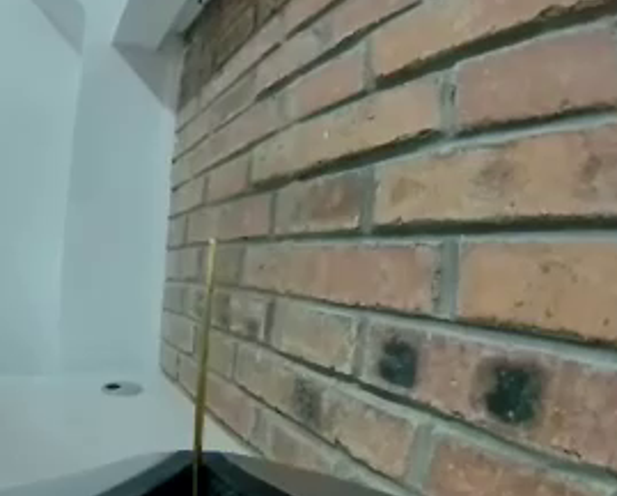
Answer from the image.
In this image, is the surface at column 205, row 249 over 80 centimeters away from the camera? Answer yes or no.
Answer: No.
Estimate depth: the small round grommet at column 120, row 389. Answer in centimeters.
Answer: 46.3 centimeters.
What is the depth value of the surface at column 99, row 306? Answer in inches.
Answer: 21.8 inches.
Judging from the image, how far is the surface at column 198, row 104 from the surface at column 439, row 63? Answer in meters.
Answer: 0.454 meters.
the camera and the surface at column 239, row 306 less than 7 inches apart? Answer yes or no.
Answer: No.
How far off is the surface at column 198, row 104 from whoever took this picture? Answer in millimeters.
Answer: 575 millimeters.
